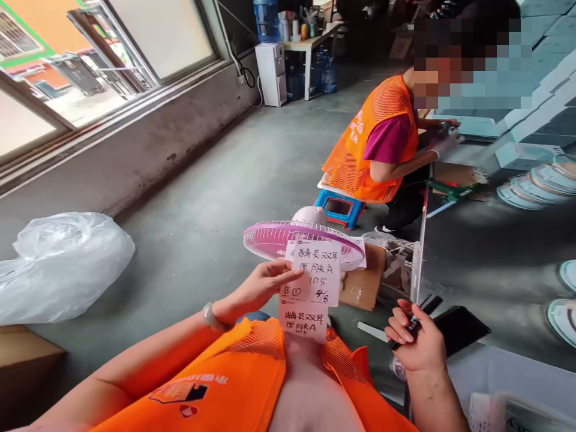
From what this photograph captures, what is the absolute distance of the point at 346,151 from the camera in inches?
34.09

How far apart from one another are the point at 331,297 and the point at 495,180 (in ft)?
3.198

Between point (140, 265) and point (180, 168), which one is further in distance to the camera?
point (180, 168)

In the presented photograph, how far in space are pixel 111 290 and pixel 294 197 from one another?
166.6cm

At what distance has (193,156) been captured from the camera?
2.327 m

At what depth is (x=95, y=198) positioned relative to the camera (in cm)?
174.9

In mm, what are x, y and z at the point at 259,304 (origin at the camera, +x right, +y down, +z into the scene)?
(-43, 175, 281)

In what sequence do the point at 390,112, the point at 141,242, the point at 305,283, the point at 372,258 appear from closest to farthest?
the point at 305,283
the point at 390,112
the point at 372,258
the point at 141,242

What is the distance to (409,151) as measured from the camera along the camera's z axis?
67.8cm

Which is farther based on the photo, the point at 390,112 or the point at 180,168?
the point at 180,168

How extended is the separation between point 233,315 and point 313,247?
0.176 meters

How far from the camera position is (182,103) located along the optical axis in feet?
6.385

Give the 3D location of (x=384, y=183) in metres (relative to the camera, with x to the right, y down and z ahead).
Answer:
(0.468, -0.207, 0.932)

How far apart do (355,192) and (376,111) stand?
0.482 metres

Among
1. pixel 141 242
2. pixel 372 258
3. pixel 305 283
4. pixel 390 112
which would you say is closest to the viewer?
pixel 305 283

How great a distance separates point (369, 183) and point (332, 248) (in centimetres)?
72.5

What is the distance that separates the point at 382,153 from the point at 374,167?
7.0 cm

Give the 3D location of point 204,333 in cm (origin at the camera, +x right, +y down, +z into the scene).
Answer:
(-11.5, 21.4, 25.7)

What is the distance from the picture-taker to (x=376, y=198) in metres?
1.023

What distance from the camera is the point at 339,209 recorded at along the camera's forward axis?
5.721ft

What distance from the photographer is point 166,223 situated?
180.4 cm

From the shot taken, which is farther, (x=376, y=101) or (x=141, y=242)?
(x=141, y=242)

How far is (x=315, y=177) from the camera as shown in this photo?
1.841 meters
